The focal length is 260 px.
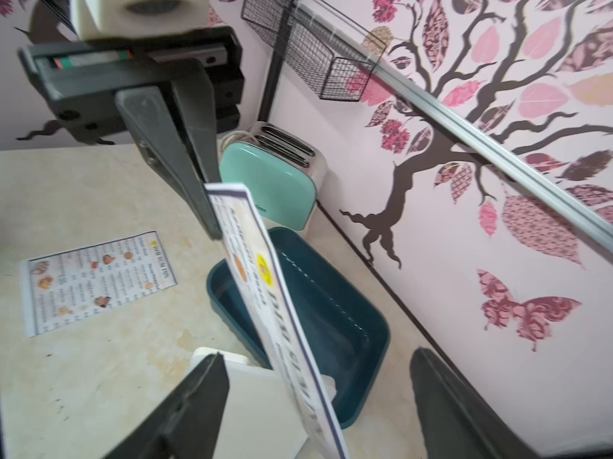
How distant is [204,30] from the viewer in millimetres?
146

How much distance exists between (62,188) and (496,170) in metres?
0.915

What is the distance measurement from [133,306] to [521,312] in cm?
76.8

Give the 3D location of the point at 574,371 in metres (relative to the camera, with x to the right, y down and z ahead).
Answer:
(0.524, 0.259, 0.484)

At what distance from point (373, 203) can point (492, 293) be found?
0.353 metres

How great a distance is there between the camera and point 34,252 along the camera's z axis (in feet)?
1.579

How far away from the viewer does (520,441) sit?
0.062 metres

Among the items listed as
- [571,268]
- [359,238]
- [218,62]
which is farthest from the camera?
[359,238]

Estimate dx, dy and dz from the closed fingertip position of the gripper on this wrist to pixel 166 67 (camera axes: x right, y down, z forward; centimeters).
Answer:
(-7.9, -12.7, 4.0)

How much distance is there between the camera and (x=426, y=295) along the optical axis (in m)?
0.677

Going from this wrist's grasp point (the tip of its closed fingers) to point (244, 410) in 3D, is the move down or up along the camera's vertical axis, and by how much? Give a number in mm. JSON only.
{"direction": "down", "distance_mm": 163}

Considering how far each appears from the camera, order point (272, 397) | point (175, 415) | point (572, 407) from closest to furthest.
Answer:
point (175, 415)
point (272, 397)
point (572, 407)

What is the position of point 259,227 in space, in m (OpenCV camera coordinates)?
(-0.018, -0.001, 0.101)

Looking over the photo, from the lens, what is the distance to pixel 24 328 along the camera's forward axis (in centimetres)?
41.3

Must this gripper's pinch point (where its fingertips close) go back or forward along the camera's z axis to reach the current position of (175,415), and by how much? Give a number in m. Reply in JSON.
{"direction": "back", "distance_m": 0.024}

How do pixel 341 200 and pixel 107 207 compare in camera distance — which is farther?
pixel 341 200

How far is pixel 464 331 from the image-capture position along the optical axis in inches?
24.63

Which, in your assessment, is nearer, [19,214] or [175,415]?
[175,415]

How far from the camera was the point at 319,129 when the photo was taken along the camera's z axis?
2.729 feet

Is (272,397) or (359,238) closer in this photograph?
(272,397)

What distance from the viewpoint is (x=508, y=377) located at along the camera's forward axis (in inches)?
22.53

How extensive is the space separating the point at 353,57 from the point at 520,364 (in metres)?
0.783

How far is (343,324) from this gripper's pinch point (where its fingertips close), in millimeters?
538

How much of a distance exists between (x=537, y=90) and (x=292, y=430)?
0.642 meters

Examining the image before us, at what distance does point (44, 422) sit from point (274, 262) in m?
0.474

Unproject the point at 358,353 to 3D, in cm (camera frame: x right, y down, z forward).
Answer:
(11.6, 25.4, 56.9)

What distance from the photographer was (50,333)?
1.378 feet
